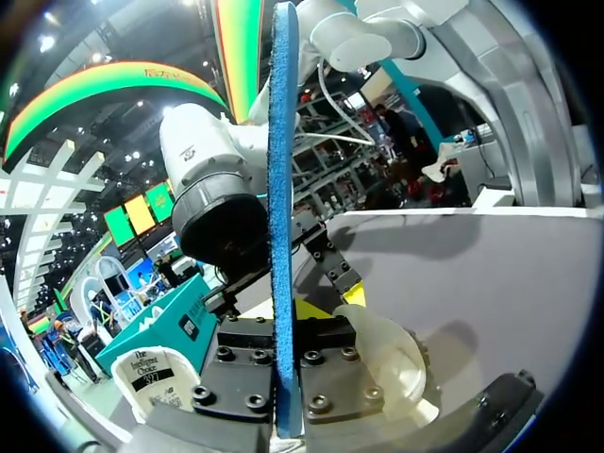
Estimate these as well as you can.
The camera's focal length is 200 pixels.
depth at point x=179, y=187 (centimetres):
18
camera depth of point x=265, y=339 (centimetres):
7
point x=322, y=317 depth value (centimetres):
9
point x=394, y=95 distance from point x=179, y=187 (centimetres):
462
point x=394, y=95 camera range (centimetres):
319
